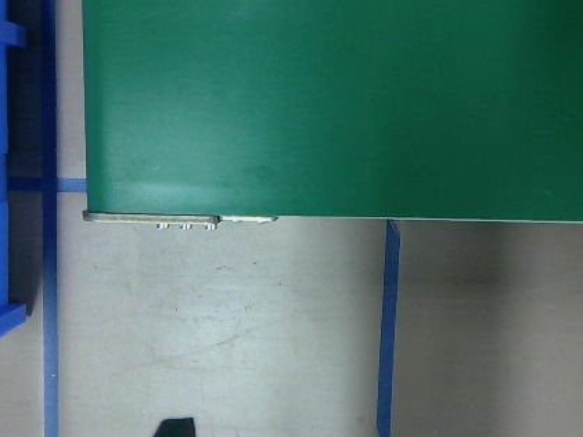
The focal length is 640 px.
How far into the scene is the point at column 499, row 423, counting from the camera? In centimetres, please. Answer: 45.9cm
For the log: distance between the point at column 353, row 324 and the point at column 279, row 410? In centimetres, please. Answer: 8.4cm
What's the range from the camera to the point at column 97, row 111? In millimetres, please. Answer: 381mm
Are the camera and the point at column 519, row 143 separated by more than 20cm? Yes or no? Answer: yes
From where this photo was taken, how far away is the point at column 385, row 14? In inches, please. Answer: 14.2in
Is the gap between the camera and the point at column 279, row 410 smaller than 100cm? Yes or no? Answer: yes
